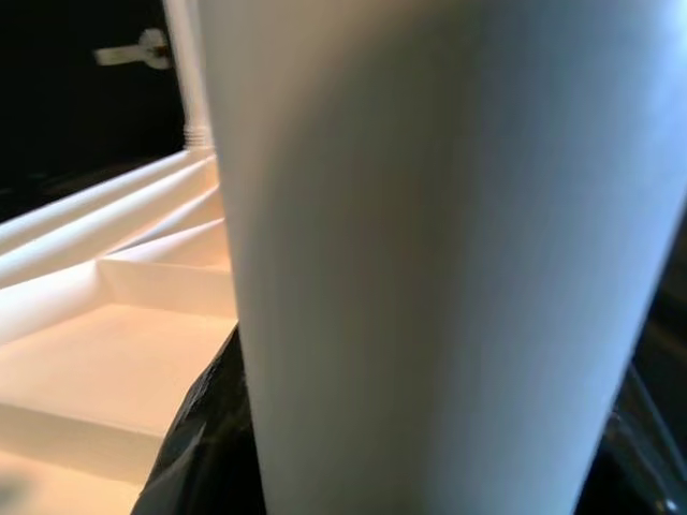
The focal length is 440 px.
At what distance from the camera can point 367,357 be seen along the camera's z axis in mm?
55

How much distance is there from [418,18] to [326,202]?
20 millimetres

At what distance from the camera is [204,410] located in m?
0.06

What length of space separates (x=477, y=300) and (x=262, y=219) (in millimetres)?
27

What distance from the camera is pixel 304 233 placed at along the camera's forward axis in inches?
1.96

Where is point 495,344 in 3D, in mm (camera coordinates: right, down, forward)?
(18, 11, 52)

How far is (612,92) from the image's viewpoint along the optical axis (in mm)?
42

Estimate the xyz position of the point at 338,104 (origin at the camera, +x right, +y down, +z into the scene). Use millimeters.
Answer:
(0, -15, 44)

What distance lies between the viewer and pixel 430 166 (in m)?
0.04

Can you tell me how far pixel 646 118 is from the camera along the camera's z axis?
43 mm

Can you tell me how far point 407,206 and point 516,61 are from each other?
0.056ft

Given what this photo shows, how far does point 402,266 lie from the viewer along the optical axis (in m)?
0.05

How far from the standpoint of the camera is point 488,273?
0.05 m

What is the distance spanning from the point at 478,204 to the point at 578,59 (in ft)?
0.05

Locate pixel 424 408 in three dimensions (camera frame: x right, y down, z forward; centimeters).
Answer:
(1.1, 2.1, 5.7)

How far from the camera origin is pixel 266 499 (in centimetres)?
6.3

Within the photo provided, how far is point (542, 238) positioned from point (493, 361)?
17mm
